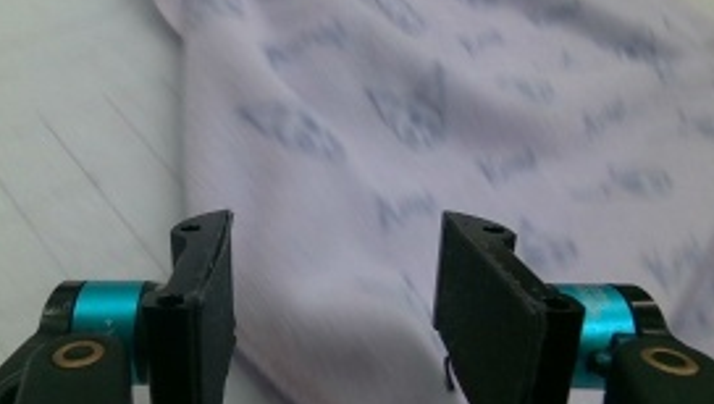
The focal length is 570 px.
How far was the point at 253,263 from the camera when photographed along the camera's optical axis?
136 mm

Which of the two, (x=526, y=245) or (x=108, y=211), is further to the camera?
(x=526, y=245)

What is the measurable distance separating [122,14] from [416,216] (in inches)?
4.68

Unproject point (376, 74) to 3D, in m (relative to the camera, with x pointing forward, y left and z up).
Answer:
(0.215, -0.006, 0.047)

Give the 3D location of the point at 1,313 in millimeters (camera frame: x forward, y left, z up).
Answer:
(113, 77, -24)

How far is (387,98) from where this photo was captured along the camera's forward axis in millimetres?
211

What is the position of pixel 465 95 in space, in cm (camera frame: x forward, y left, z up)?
(22.4, -4.0, 4.0)

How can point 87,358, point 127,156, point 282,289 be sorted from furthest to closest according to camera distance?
point 127,156
point 282,289
point 87,358

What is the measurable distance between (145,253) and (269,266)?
0.101 ft

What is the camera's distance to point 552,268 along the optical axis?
187 millimetres

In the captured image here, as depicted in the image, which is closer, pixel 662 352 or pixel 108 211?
pixel 662 352

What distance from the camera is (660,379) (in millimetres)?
71

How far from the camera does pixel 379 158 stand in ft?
0.63

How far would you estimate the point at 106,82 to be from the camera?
0.544ft

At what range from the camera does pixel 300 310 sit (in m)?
0.13

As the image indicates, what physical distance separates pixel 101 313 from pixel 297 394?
0.159 feet

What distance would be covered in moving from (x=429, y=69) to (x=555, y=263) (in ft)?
0.28

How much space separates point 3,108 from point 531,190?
169 mm

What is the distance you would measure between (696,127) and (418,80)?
136mm

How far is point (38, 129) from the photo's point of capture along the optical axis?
14.6cm

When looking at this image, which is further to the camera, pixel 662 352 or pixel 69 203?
pixel 69 203

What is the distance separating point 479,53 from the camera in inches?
9.87

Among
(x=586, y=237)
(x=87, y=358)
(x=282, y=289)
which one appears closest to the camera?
(x=87, y=358)
